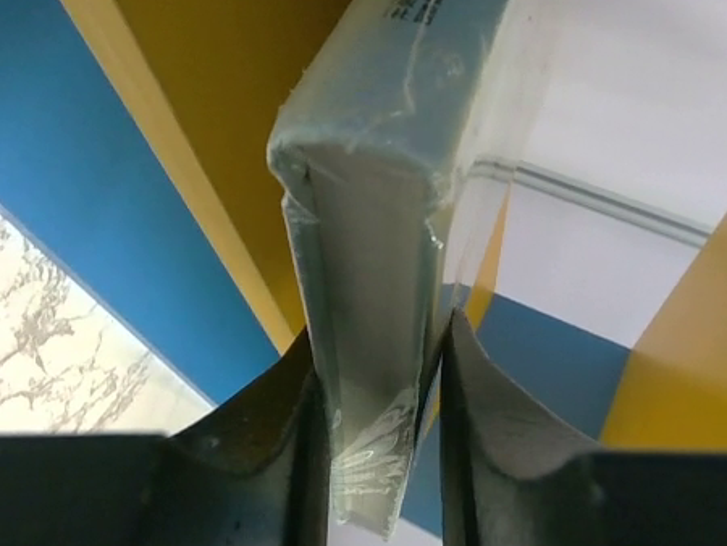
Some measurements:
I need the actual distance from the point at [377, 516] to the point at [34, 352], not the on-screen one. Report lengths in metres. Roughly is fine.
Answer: My estimate is 0.21 metres.
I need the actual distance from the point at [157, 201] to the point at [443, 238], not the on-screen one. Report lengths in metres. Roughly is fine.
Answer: My estimate is 0.26 metres.
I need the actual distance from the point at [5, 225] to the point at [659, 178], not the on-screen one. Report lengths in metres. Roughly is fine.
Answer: My estimate is 0.75 metres.
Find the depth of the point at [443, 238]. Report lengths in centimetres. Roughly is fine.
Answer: Somewhere near 8 centimetres.
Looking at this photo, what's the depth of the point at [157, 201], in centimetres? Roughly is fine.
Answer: 31 centimetres, roughly.
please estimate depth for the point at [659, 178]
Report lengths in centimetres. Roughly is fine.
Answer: About 78 centimetres.
